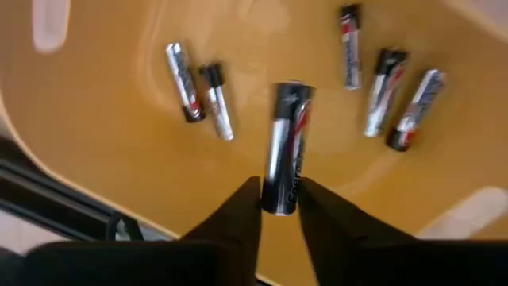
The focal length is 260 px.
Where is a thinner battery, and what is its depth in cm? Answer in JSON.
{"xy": [390, 67], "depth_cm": 14.2}
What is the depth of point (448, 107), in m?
0.154
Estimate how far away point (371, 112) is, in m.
0.156
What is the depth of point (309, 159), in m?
0.183
